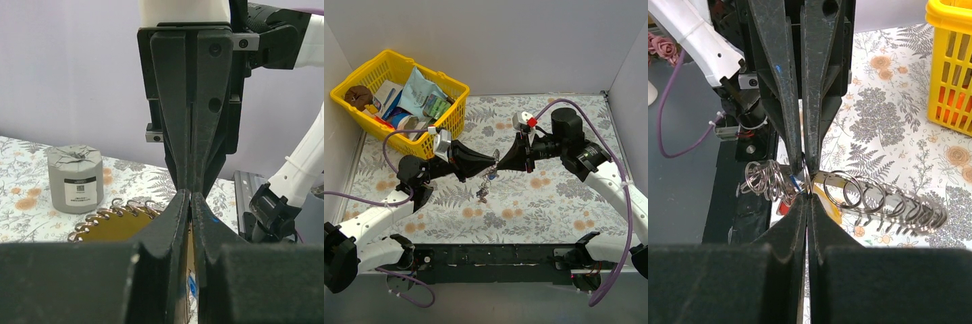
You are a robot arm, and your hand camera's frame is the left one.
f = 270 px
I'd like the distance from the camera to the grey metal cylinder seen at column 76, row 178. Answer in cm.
The grey metal cylinder seen at column 76, row 178 sits about 51.9 cm away.
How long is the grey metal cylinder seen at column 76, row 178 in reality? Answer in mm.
Looks like 149 mm.
